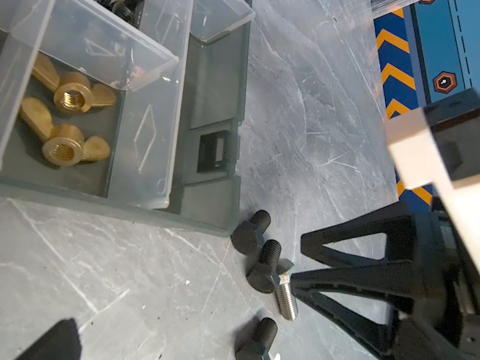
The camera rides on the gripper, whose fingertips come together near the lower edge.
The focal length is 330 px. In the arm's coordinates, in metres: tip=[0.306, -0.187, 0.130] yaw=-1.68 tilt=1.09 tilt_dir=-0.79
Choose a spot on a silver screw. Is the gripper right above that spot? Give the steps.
Silver screw: pixel (293, 311)
Where the gripper would land: (53, 303)
Offset right in the image ≈ 0.209 m
Offset up in the image ≈ -0.025 m
Image right, in the arm's axes = (cos(yaw), sin(yaw)) = (cos(-1.68), sin(-1.68)) = (-0.109, -0.994)
Image up, in the arm's axes = (-sin(yaw), cos(yaw)) = (0.994, -0.109)
Move = offset right × image right + offset up × image up = 0.209 × (-0.109, -0.994) + (-0.025) × (0.994, -0.109) = (-0.048, -0.205) m
Target = tip + move = (0.306, -0.187) + (-0.048, -0.205) = (0.258, -0.392) m
Length of the move = √((-0.048)² + (-0.205)²) = 0.211 m
Lined up (within 0.02 m)? 0.211 ≥ 0.02, so no
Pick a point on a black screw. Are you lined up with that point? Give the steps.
Black screw: pixel (250, 233)
Where the gripper would land: (53, 303)
Offset right in the image ≈ 0.137 m
Offset up in the image ≈ 0.037 m
Image right, in the arm's axes = (cos(yaw), sin(yaw)) = (cos(-1.68), sin(-1.68)) = (-0.109, -0.994)
Image up, in the arm's axes = (-sin(yaw), cos(yaw)) = (0.994, -0.109)
Move = offset right × image right + offset up × image up = 0.137 × (-0.109, -0.994) + 0.037 × (0.994, -0.109) = (0.022, -0.140) m
Target = tip + move = (0.306, -0.187) + (0.022, -0.140) = (0.328, -0.327) m
Length of the move = √(0.022² + (-0.140)²) = 0.142 m
Lined up (within 0.02 m)? 0.142 ≥ 0.02, so no
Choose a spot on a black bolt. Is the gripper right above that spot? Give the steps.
Black bolt: pixel (253, 358)
Where the gripper would land: (53, 303)
Offset right in the image ≈ 0.145 m
Offset up in the image ≈ -0.048 m
Image right, in the arm's axes = (cos(yaw), sin(yaw)) = (cos(-1.68), sin(-1.68)) = (-0.109, -0.994)
Image up, in the arm's axes = (-sin(yaw), cos(yaw)) = (0.994, -0.109)
Move = offset right × image right + offset up × image up = 0.145 × (-0.109, -0.994) + (-0.048) × (0.994, -0.109) = (-0.064, -0.139) m
Target = tip + move = (0.306, -0.187) + (-0.064, -0.139) = (0.242, -0.326) m
Length of the move = √((-0.064)² + (-0.139)²) = 0.153 m
Lined up (within 0.02 m)? 0.153 ≥ 0.02, so no
